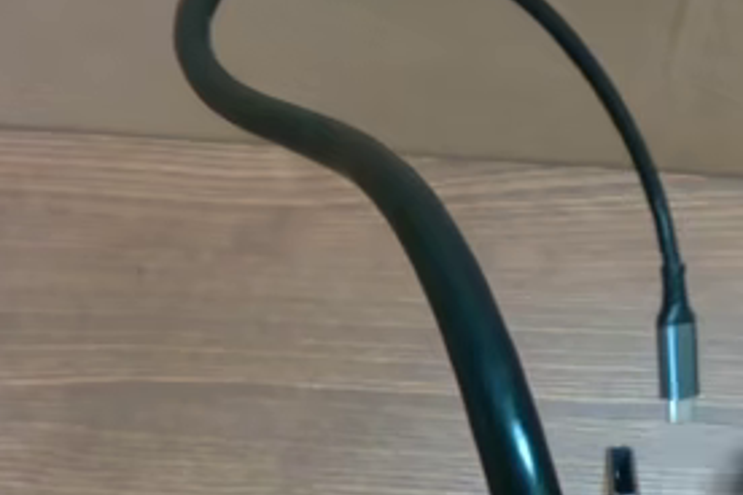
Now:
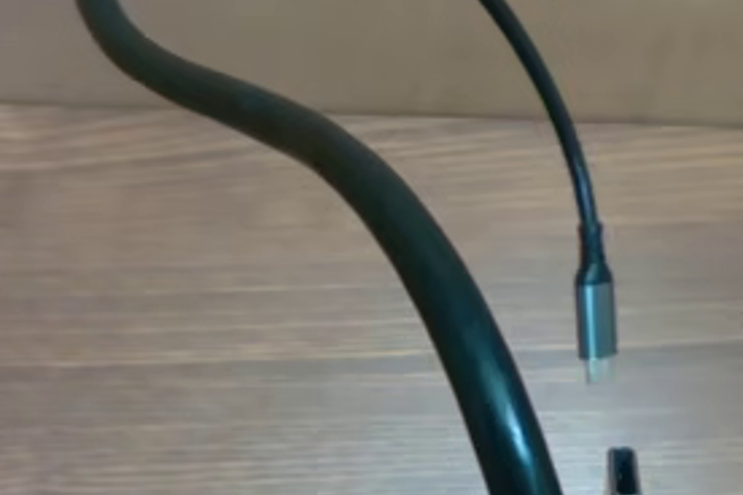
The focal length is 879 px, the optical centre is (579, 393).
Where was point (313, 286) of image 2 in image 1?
[538, 329]
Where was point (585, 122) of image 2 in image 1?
out of view
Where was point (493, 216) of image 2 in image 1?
[713, 272]
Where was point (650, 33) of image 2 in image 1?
out of view
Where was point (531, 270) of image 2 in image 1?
out of view
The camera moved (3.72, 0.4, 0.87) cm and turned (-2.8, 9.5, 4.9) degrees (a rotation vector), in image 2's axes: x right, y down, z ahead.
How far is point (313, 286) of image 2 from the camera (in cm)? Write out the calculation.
Match in image 1: (538, 329)
Lens distortion: small
Without the rotation = (538, 329) rotated by (2.8, -9.5, -4.9) degrees = (382, 294)
Disparity in x = 382 - 313 = 69 px
Pixels from centre = 382 - 579 = -197 px
Depth = (focal length * move right - pixels from centre * move ahead) / disparity = (879 * 3.72 - (-197) * 0.87) / 69 = (3269.88 - (-171.39)) / 69 = 3441.27 / 69 = 49.9 cm
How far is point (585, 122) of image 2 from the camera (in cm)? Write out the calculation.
Match in image 1: out of view, so can't triangulate
Estimated depth ~ 57.6 cm
